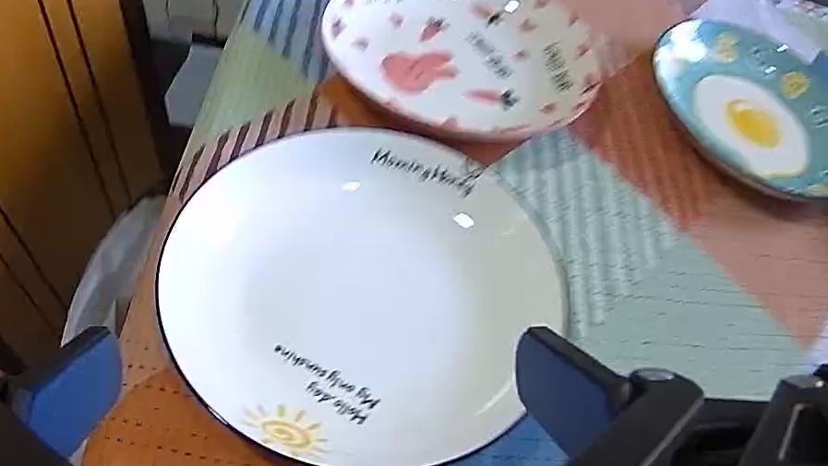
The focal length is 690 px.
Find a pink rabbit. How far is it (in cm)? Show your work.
Location: (412, 71)
Edges: (383, 74), (457, 72)
Span in pixels = √((457 - 383)² + (74 - 72)²) = 74 px
Actual span ≈ 5.3 cm
Distance from the camera = focal length × actual span / span in pixels = 690 × 5.3 / 74 = 49.4 cm
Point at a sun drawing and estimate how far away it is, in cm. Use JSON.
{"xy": [285, 433], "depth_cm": 28.7}
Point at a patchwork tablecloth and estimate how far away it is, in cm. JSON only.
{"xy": [673, 251], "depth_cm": 38.5}
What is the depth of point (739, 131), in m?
0.452
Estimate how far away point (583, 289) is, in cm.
36.5
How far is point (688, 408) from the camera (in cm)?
8.0
